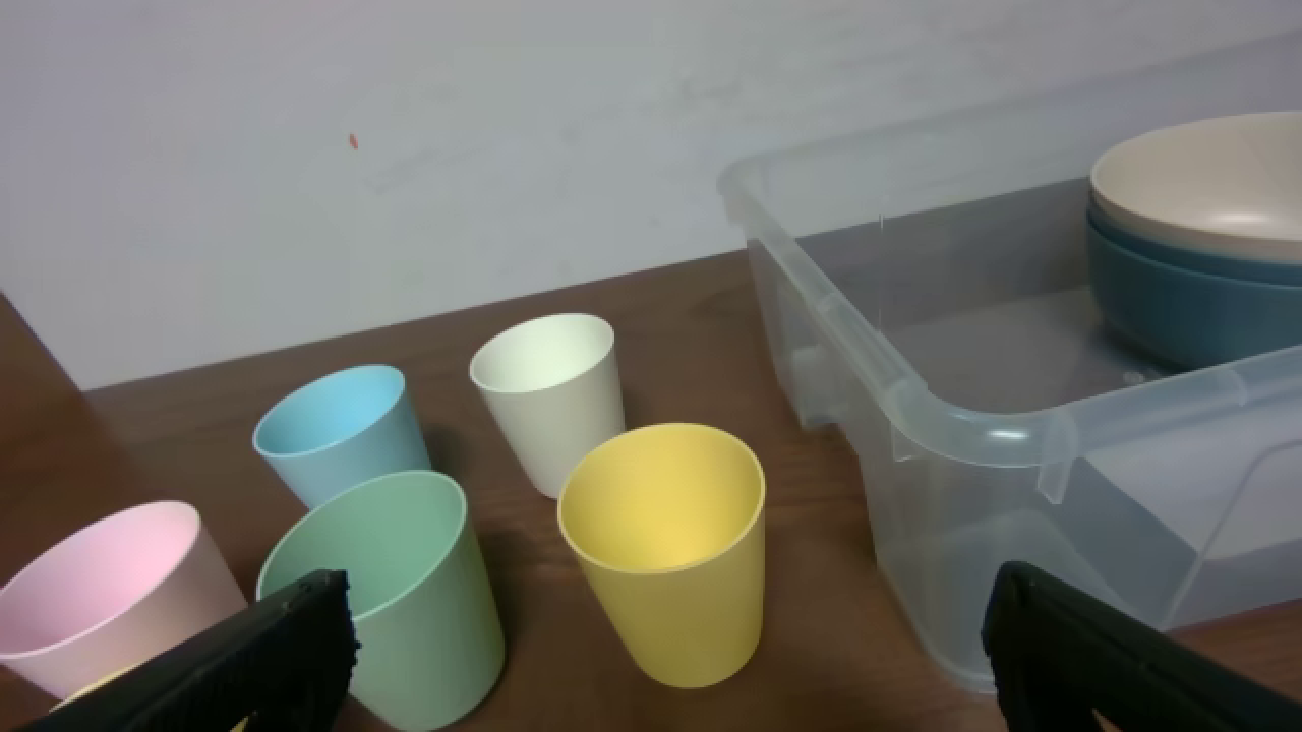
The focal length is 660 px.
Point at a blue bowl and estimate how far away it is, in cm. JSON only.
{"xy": [1205, 318], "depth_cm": 30.7}
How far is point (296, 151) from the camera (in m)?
0.53
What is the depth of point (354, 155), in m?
0.54
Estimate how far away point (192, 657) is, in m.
0.07
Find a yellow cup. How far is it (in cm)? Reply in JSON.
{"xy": [662, 497], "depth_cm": 28.2}
